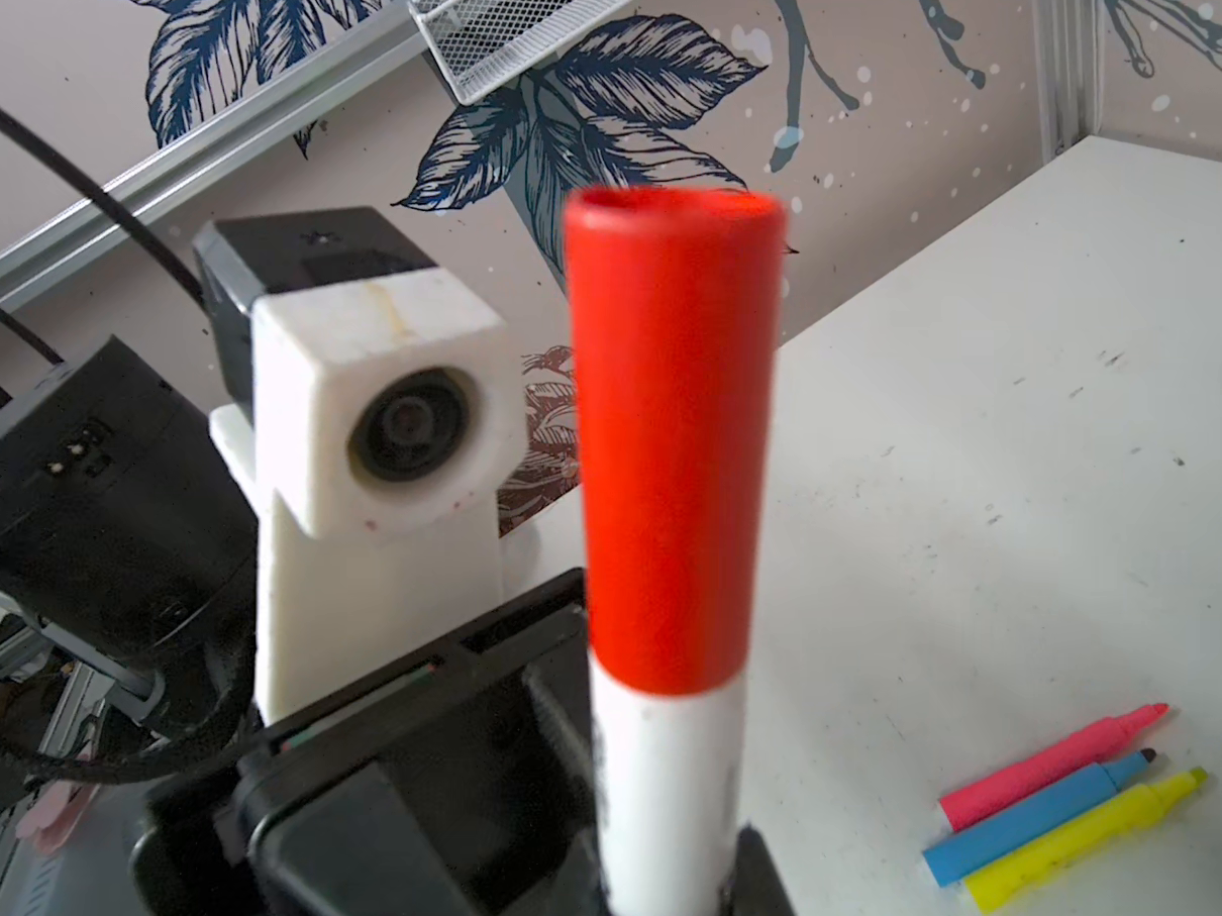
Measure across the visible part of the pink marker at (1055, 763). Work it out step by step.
True size ≈ 11.9 cm
Edge pixels: (946, 817), (1169, 708)
Apparent size = √((1169 − 946)² + (817 − 708)²) = 248 px
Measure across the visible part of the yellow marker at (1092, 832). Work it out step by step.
True size ≈ 11.8 cm
Edge pixels: (972, 897), (1205, 773)
Apparent size = √((1205 − 972)² + (897 − 773)²) = 264 px
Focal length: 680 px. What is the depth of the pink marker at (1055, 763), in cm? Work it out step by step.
Depth = focal length × true size ÷ apparent size = 680 × 11.9 ÷ 248 = 32.6 cm
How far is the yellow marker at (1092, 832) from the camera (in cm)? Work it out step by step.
Depth = focal length × true size ÷ apparent size = 680 × 11.8 ÷ 264 = 30.4 cm
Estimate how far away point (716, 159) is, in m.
0.625
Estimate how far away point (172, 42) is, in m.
0.458
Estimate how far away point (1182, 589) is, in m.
0.370
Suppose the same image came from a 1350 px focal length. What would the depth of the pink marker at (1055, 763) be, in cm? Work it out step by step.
Depth = focal length × true size ÷ apparent size = 1350 × 11.9 ÷ 248 = 64.8 cm
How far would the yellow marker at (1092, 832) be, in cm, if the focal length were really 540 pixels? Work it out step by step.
Depth = focal length × true size ÷ apparent size = 540 × 11.8 ÷ 264 = 24.1 cm
